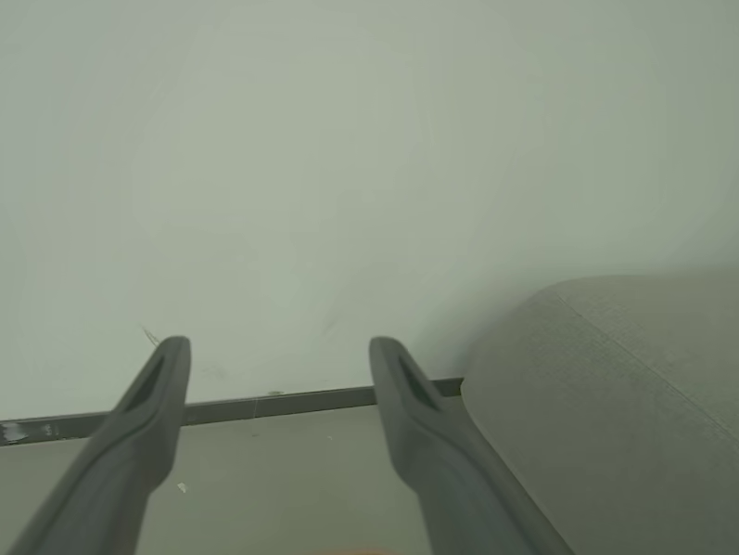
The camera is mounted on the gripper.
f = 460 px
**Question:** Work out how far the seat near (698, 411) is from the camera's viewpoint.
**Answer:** About 48.2 centimeters.

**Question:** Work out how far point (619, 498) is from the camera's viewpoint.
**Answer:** About 51.0 centimeters.

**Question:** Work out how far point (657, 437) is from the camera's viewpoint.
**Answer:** About 49.3 centimeters.

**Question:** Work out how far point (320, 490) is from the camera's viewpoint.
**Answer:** About 65.5 centimeters.

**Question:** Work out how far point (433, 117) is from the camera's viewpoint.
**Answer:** About 56.0 centimeters.

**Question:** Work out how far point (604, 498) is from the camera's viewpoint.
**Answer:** About 52.4 centimeters.

